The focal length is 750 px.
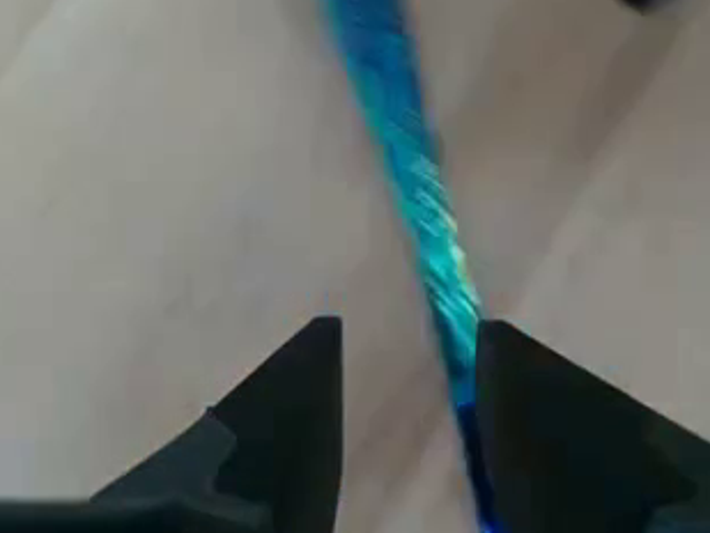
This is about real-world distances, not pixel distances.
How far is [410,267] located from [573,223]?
0.130 ft

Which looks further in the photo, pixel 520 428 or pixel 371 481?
pixel 371 481

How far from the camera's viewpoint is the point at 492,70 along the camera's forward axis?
0.585 ft

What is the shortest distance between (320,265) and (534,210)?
5.2cm

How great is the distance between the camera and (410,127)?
17.6 cm

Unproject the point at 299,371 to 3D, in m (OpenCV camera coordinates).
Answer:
(-0.006, 0.012, 0.085)

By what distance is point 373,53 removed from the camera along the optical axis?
177 millimetres

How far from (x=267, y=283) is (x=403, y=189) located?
0.038 meters

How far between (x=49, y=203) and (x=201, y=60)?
0.162 ft

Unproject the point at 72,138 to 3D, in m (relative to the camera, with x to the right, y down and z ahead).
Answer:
(-0.067, -0.030, 0.175)

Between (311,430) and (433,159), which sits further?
(433,159)

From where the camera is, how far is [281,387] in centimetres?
8.0

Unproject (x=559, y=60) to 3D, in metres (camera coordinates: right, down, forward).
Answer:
(0.049, -0.050, 0.179)

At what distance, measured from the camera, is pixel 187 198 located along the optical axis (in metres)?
0.174

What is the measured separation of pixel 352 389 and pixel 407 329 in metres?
0.018

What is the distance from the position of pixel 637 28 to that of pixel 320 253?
0.312 feet

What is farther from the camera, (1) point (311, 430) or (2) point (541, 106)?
(2) point (541, 106)

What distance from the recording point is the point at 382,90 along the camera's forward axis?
0.579 ft

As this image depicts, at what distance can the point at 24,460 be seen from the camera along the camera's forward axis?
167 millimetres

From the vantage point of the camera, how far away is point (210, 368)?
0.557ft

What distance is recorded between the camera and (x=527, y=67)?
17.8 cm
